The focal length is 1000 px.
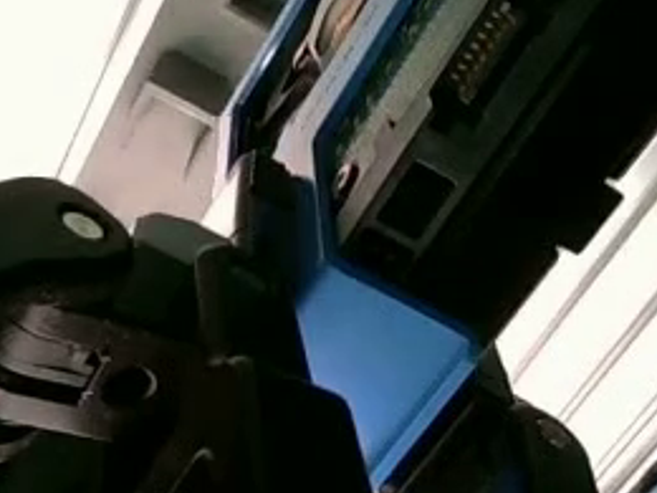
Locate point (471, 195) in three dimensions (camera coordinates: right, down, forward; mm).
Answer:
(18, -6, 127)

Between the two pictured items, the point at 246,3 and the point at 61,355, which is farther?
the point at 246,3

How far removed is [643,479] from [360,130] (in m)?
0.48

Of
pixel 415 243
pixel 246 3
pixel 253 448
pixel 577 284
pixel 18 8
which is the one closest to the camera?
pixel 253 448

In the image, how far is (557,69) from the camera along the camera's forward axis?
0.395 feet

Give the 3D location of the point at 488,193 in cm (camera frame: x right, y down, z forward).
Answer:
(2.0, -0.6, 12.6)

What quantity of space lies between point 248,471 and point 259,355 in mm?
22

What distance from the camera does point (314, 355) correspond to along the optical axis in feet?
0.42

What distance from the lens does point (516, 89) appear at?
0.405 feet

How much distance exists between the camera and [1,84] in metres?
0.47

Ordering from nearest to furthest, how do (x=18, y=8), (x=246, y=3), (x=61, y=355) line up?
(x=61, y=355) < (x=246, y=3) < (x=18, y=8)

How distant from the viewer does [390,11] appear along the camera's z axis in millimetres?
160

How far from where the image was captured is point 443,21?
0.14 metres

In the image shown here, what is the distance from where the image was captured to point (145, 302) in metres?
0.11

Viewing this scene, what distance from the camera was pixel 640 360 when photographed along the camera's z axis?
54.1cm

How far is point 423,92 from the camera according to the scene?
133 mm

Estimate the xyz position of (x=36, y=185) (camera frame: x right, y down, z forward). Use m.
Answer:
(-0.032, -0.007, 0.110)

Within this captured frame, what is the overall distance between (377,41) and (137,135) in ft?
1.07

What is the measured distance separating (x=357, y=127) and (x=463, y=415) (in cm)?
4.7

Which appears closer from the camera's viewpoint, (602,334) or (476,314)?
(476,314)

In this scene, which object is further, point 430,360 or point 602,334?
point 602,334

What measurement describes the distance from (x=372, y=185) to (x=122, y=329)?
0.04m
